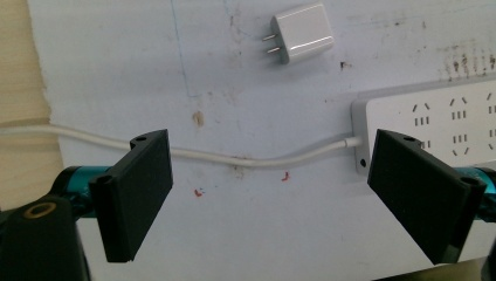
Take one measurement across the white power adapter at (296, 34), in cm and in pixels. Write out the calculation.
True span ~ 5.1 cm
Endpoints: (276, 41), (328, 24)
Apparent span = sqrt((328 - 276)**2 + (41 - 24)**2) = 55 px
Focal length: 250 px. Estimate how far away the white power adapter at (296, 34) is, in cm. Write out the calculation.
Distance from the camera = focal length * true span / apparent span = 250 * 5.1 / 55 = 23.2 cm
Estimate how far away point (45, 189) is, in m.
0.256
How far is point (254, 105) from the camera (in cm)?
26.8
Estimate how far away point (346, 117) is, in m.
0.280
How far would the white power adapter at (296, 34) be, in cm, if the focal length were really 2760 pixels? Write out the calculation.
Distance from the camera = focal length * true span / apparent span = 2760 * 5.1 / 55 = 255.9 cm
